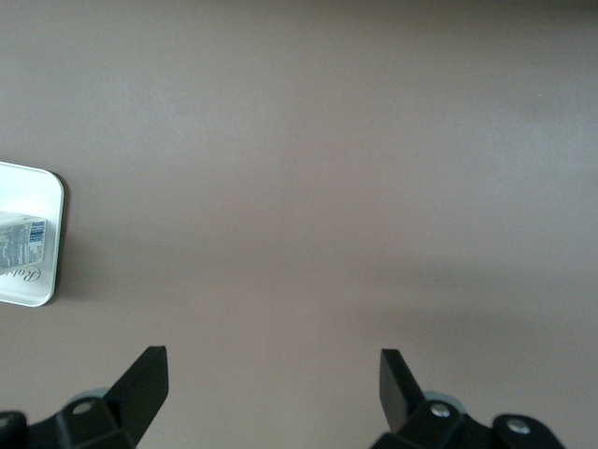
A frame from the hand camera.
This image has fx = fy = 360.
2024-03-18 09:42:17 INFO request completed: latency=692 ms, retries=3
Give me the depth of the spot @ (19, 247). Reply in plain English.
=> By my estimate, the spot @ (19, 247) is 52.6 centimeters from the camera.
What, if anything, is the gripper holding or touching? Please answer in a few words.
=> Nothing at all.
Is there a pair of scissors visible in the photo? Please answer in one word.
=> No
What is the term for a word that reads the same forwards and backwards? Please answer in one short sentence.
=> Such a word is called a palindrome.
Do you think the point at (522, 53) or the point at (46, 366) is closer to the camera? Reply in plain English.
=> Looking at the point at (522, 53) and the point at (46, 366), the camera sits closer to the point at (522, 53).
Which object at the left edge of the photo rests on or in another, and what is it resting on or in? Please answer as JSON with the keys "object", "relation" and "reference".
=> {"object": "small printed package", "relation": "in", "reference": "white tray"}
How much distance lies between the spot @ (19, 247) and the point at (440, 253), point to point? Reply in plain English.
=> The vector from the spot @ (19, 247) to the point at (440, 253) has a length of 62.8 centimeters.
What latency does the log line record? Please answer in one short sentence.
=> The recorded latency is 692 ms.
